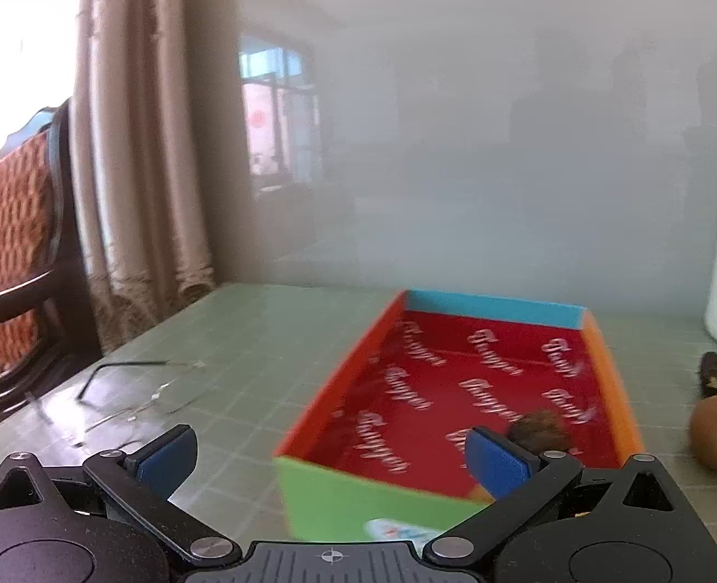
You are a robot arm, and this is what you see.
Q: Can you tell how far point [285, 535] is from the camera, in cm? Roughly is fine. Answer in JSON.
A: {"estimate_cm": 19}
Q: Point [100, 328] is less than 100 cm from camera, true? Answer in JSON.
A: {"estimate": true}
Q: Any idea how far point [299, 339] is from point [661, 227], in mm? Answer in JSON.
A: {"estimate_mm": 493}
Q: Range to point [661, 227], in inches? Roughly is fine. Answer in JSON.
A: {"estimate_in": 17}
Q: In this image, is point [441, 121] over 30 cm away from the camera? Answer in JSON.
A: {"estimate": true}
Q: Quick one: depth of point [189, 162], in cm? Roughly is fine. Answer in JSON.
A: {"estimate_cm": 60}
